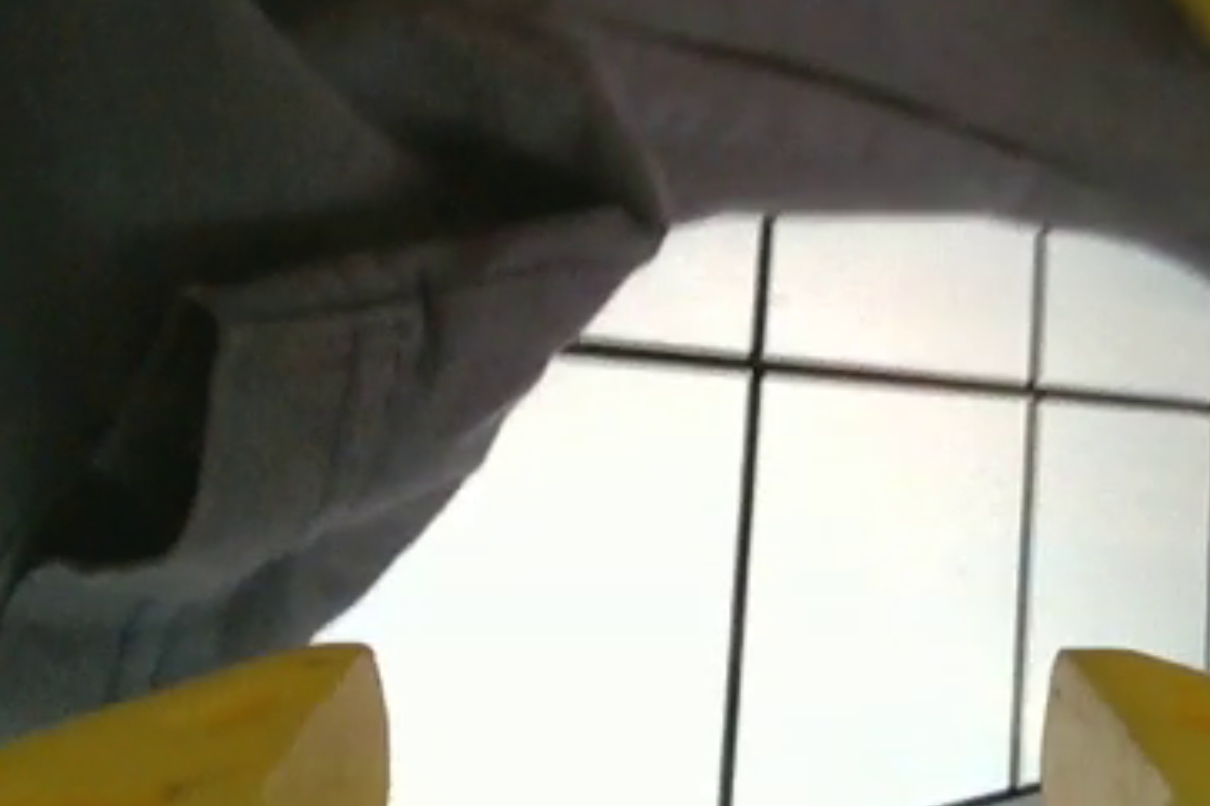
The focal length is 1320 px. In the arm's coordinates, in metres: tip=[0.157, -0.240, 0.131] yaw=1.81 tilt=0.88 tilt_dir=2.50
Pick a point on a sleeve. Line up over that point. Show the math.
Sleeve: at (305, 391)
Spot straight below the gripper: (135, 518)
Error right in the image ≈ 0.020 m
Error up in the image ≈ 0.017 m
Image right, in the arm's axes = (cos(yaw), sin(yaw)) = (cos(1.81), sin(1.81)) = (-0.237, 0.972)
Image up, in the arm's axes = (-sin(yaw), cos(yaw)) = (-0.972, -0.237)
Move = error right × image right + error up × image up = 0.020 × (-0.237, 0.972) + 0.017 × (-0.972, -0.237) = (-0.021, 0.015) m
Target = tip + move = (0.157, -0.240) + (-0.021, 0.015) = (0.136, -0.225) m
Distance to move = √((-0.021)² + 0.015²) = 0.026 m
Already lined up (within 0.02 m)? 0.026 ≥ 0.02, so no
